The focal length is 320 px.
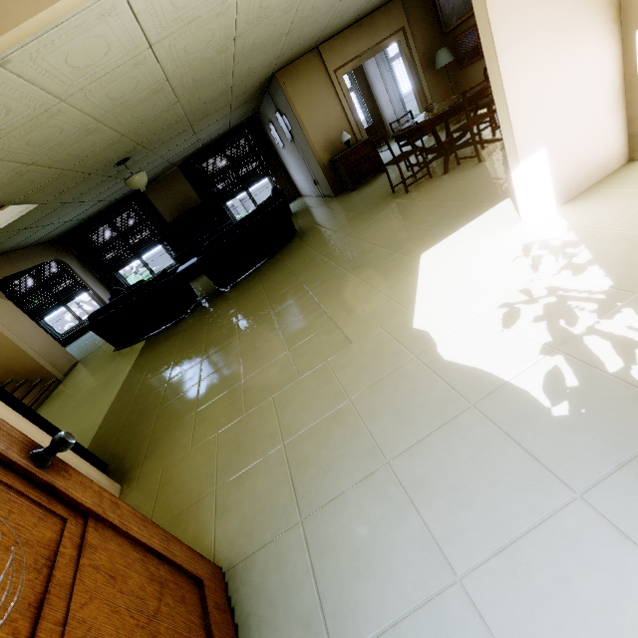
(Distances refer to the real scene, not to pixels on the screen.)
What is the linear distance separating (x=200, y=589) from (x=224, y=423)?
1258 millimetres

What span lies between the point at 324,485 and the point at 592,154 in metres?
3.10

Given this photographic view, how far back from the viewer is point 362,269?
3543 millimetres

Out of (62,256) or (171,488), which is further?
(62,256)

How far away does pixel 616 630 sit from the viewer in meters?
0.84

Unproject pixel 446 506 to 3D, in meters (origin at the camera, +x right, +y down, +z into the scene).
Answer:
(0.51, 0.75, 1.27)

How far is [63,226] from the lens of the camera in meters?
8.63

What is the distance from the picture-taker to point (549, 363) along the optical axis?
153 centimetres

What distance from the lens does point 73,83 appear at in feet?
9.56

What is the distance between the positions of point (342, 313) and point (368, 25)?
7295 mm

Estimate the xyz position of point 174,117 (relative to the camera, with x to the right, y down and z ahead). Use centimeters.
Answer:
(-250, -351, 554)

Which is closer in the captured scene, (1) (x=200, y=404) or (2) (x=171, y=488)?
(2) (x=171, y=488)

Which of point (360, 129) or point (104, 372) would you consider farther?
point (360, 129)

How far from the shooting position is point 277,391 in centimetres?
250

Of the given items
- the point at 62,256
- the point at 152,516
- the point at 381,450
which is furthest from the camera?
the point at 62,256

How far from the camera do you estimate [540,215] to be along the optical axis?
2549mm

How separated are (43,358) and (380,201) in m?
7.54

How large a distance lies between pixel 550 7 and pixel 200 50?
11.8 feet

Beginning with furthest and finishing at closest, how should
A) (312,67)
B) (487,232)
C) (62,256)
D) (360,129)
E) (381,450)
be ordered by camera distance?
1. (62,256)
2. (360,129)
3. (312,67)
4. (487,232)
5. (381,450)

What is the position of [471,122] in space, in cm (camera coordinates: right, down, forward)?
(200, -259, 420)

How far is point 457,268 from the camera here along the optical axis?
8.53 ft

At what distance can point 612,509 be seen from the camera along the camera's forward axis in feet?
3.36

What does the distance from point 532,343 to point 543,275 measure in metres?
0.62
